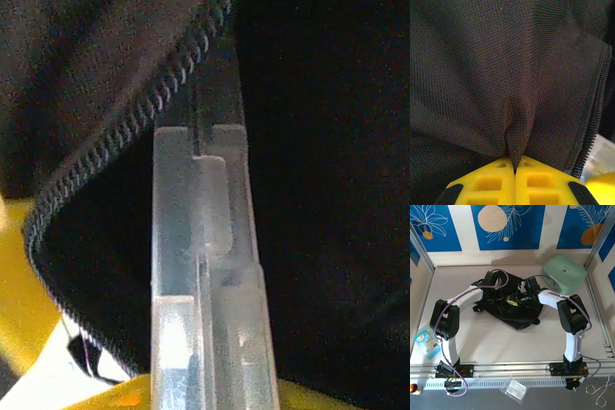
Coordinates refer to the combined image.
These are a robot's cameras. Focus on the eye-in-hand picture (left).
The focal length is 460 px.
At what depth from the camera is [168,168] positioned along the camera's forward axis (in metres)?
0.084

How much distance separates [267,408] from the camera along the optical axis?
64 mm

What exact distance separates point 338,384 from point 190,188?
61 mm

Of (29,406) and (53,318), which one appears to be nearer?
(53,318)

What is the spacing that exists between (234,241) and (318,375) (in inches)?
2.07

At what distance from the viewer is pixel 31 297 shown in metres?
0.103

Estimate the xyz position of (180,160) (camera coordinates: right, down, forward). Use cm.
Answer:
(-0.4, -0.8, 8.4)

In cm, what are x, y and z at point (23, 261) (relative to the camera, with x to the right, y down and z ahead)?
(-4.0, 1.2, 10.2)

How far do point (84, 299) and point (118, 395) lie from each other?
0.098ft

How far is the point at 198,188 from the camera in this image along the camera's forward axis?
81mm

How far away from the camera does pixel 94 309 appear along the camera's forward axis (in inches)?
4.14

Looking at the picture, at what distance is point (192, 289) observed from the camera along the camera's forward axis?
7.3cm

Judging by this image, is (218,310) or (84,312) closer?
(218,310)

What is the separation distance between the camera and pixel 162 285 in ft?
0.241

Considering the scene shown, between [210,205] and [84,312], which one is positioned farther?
[84,312]

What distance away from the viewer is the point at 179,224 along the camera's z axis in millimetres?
79
